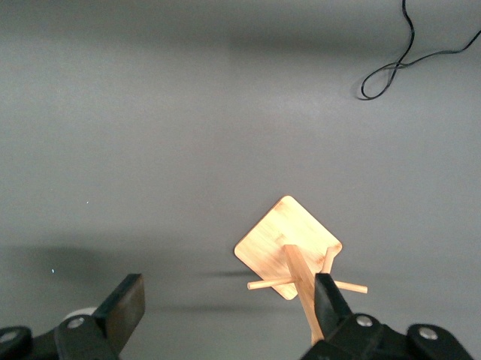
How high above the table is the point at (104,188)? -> It's 0.000 m up.
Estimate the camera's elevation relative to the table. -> The camera is at 0.574 m.
